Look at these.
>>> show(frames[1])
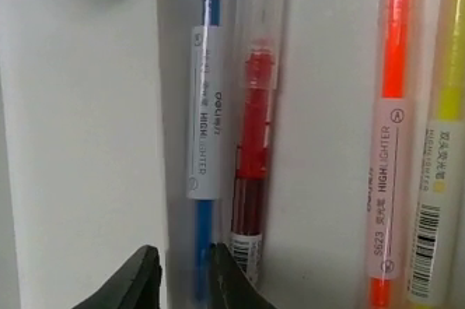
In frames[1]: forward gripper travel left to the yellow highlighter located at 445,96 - 2.2 cm
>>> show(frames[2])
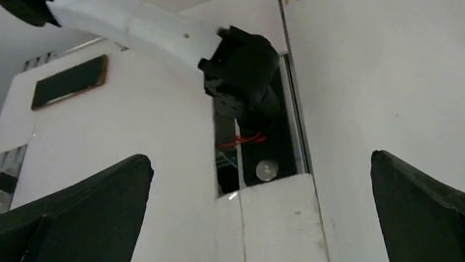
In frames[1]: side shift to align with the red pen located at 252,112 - Right: 2.0 cm
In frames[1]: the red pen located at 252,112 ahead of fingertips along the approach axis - 3.9 cm
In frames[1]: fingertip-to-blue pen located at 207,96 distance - 4.6 cm
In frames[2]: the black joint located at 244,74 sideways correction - Left: 2.6 cm
